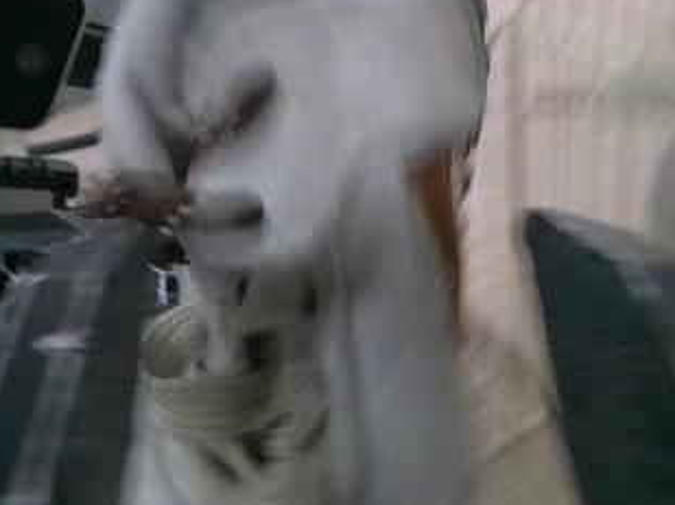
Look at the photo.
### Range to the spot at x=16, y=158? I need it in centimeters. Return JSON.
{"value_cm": 20.4}

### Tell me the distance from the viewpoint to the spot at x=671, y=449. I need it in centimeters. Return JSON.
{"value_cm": 7.1}

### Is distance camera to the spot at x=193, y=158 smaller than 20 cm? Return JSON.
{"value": true}

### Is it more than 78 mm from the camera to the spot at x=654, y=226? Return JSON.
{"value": true}

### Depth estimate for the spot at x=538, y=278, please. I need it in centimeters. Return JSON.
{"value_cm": 10.2}

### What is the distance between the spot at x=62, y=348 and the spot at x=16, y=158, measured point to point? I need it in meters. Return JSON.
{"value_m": 0.150}

